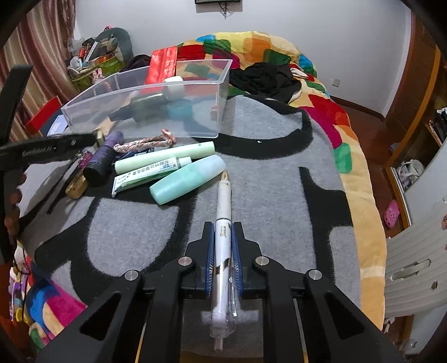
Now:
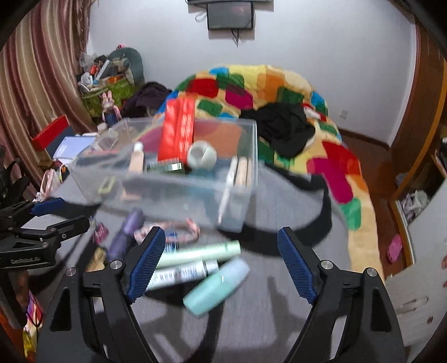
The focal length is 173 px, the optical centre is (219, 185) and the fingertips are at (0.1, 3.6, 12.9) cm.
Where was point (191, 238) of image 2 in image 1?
[167, 143]
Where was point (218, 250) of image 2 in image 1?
[191, 147]
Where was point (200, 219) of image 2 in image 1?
[177, 133]
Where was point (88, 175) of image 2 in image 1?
[78, 108]
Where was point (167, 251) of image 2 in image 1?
[141, 154]
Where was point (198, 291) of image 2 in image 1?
[166, 179]
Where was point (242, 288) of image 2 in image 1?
[217, 184]
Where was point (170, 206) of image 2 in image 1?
[152, 128]
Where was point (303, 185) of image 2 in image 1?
[282, 109]
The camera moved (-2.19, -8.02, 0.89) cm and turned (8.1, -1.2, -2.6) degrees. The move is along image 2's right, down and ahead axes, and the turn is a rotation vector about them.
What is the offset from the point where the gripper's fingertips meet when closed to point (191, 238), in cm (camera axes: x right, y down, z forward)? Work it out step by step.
Same point in image 1: (167, 143)
Lens distortion: small
With the camera's turn undone = (167, 143) rotated by (-8.1, 1.2, 2.6) degrees = (173, 166)
Disparity in y = 166 − 238 = -72 px
Pixels from centre = 166 − 185 = -19 px
Depth = (focal length × move down − pixels from centre × move ahead) ÷ disparity = (173 × (-8.02) − (-19) × 0.89) ÷ (-72) = (-1387.46 − (-16.91)) ÷ (-72) = -1370.55 ÷ (-72) = 19.0 cm
Right of the camera ≈ -3.2 cm
Down from the camera ≈ 6.0 cm
From the fingertips = (right, down, depth) − fingertips = (-3.2, 6.0, 19.0) − (0.1, 3.6, 12.9) = (-3.3, 2.4, 6.1) cm
Would the fingertips close on that exact spot? no
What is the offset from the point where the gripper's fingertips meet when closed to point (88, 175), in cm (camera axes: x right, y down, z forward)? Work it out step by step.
Same point in image 1: (78, 108)
Lens distortion: too large to triangulate
Depth ≈ 17.7 cm
Right of the camera ≈ -17.1 cm
Down from the camera ≈ -1.3 cm
From the fingertips = (right, down, depth) − fingertips = (-17.1, -1.3, 17.7) − (0.1, 3.6, 12.9) = (-17.2, -4.9, 4.8) cm
Would the fingertips close on that exact spot? no
